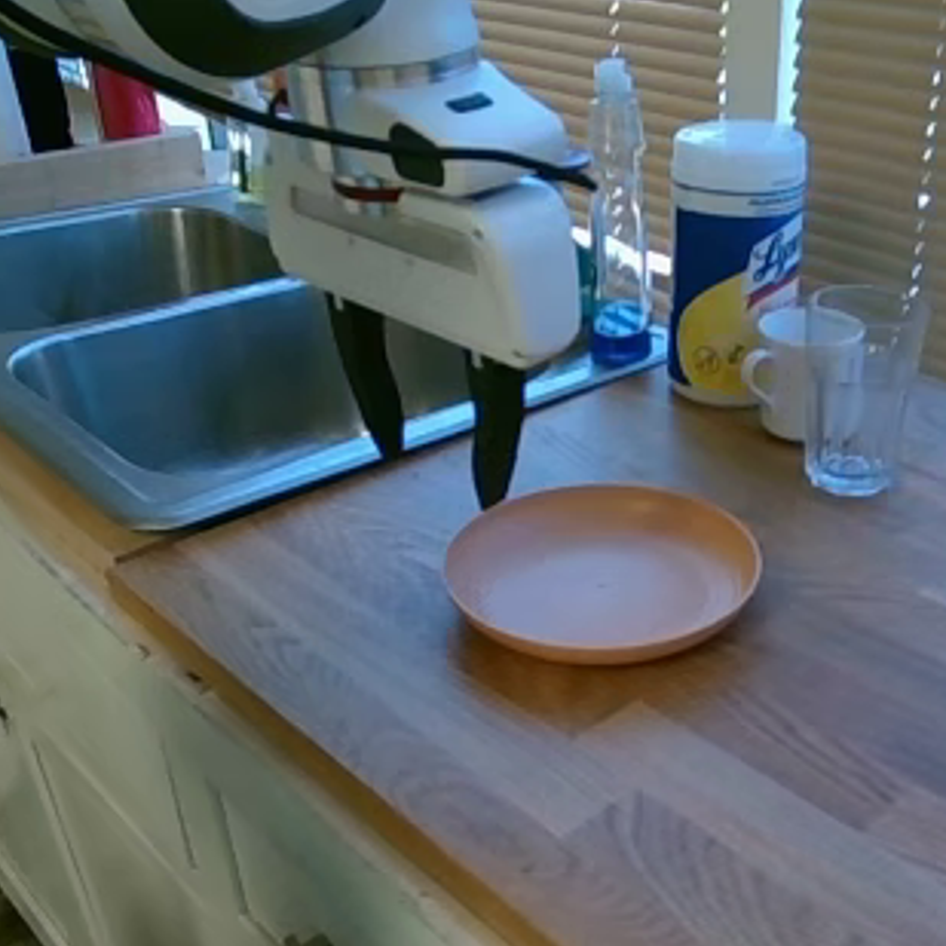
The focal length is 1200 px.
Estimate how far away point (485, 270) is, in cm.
53.4
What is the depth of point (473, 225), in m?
0.514
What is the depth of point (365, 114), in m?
0.509
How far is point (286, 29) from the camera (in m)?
0.437
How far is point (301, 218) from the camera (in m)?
0.611
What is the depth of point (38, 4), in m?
0.453
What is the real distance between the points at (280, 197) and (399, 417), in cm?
13.1
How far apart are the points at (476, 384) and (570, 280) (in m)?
0.077
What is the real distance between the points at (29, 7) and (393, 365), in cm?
24.7
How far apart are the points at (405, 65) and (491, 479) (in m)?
0.202
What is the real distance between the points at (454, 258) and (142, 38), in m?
0.156
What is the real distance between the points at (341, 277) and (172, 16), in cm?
19.7
